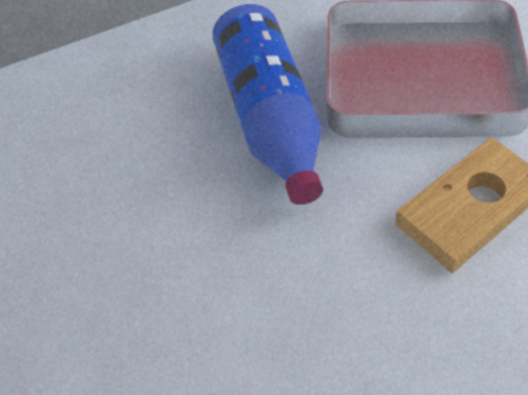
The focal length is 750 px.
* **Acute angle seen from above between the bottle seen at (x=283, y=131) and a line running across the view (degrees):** 75
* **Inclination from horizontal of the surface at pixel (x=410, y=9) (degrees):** 90
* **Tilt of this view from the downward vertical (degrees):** 37
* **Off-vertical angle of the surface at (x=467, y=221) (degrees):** 90
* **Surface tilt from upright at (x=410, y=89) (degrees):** 90
